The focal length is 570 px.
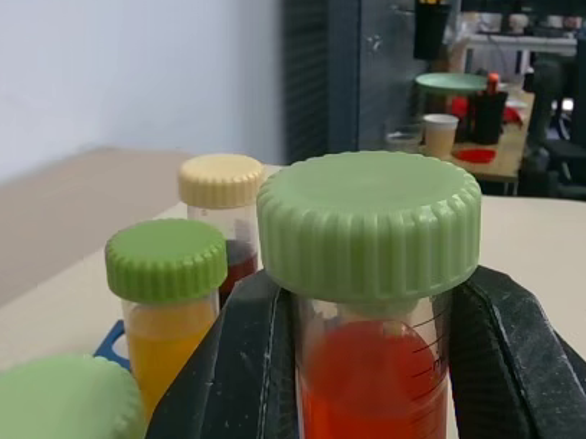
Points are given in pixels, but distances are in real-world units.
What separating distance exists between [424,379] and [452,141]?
3.986ft

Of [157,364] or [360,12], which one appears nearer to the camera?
[157,364]

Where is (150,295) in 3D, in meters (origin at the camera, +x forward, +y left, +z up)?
(0.166, 0.041, -0.022)

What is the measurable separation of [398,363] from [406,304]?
0.010 m

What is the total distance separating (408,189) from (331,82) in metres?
0.993

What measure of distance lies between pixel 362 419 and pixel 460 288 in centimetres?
2.5

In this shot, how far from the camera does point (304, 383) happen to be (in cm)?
8.9

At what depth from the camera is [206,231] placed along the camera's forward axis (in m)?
0.183

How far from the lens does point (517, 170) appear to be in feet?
3.564

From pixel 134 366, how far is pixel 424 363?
0.410 ft

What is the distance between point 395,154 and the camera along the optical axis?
3.83 inches

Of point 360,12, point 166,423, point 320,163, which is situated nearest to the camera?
point 166,423

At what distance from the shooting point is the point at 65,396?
117 millimetres

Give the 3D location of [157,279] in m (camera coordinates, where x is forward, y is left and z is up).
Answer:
(0.165, 0.038, -0.017)

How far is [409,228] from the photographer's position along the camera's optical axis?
72mm

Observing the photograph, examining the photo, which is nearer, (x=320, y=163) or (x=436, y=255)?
(x=436, y=255)

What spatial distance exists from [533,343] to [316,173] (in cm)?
4.1

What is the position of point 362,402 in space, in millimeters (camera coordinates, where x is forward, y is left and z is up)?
(84, -10, -27)

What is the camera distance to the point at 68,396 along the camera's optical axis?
11.7 centimetres

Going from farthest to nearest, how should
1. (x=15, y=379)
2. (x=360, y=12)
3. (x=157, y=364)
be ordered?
1. (x=360, y=12)
2. (x=157, y=364)
3. (x=15, y=379)

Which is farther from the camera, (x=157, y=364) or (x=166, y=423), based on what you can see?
(x=157, y=364)

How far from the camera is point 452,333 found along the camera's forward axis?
8.5 cm

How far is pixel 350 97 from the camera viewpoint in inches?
40.91
